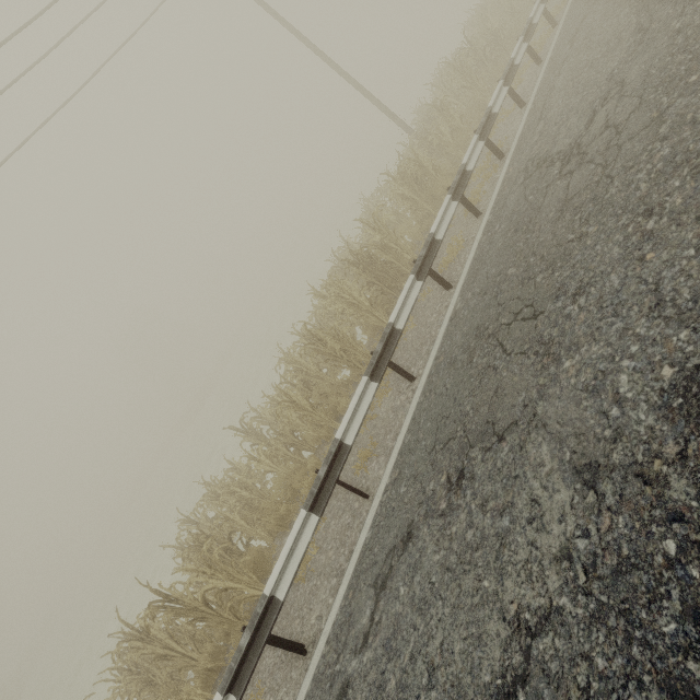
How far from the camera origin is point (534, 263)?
4.62 meters

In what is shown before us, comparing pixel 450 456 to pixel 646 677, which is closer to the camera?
pixel 646 677

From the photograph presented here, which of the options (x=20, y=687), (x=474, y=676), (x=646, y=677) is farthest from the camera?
(x=20, y=687)

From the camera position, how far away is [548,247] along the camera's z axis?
4.54 metres

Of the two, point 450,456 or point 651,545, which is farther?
point 450,456

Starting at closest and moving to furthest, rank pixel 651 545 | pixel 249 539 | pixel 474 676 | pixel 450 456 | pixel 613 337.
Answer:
pixel 651 545 < pixel 474 676 < pixel 613 337 < pixel 450 456 < pixel 249 539

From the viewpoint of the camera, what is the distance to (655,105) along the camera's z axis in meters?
4.29

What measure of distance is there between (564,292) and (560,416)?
1.53 m

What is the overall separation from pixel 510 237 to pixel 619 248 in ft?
6.95

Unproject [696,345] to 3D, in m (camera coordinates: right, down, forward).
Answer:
(2.47, -0.04, 2.50)

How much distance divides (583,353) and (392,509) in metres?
2.78

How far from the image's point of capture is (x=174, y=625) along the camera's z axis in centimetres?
682

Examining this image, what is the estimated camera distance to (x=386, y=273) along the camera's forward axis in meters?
8.50

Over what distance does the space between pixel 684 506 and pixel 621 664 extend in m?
0.95

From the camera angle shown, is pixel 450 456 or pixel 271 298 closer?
pixel 450 456

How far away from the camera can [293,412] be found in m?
8.22

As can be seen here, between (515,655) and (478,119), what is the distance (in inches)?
526

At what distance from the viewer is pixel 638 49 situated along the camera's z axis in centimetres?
534

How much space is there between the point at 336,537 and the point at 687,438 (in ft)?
14.9

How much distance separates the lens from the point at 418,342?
6.61 m

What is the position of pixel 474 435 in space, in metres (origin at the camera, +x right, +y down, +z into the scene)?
(1.36, 0.94, 3.84)

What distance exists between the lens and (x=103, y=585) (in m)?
33.2

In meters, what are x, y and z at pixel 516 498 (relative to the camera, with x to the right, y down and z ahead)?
(1.43, 1.27, 3.00)
